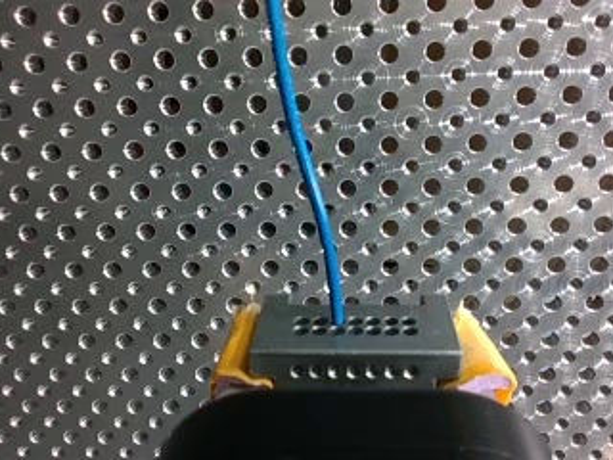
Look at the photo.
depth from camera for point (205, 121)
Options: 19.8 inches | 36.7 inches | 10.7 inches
10.7 inches

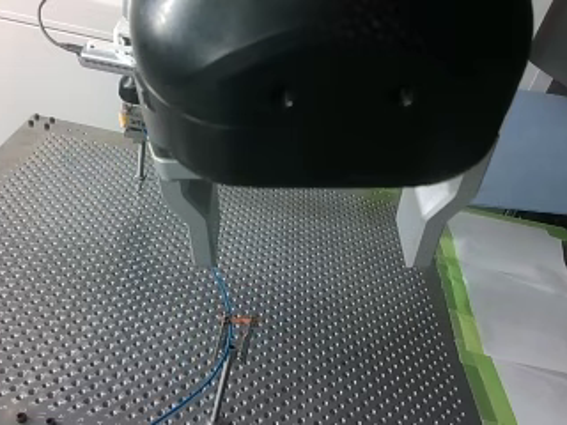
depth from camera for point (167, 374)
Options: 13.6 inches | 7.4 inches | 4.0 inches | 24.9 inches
24.9 inches

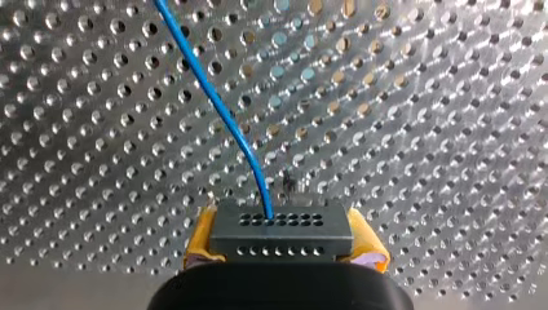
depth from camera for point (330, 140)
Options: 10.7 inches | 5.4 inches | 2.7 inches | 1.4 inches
10.7 inches

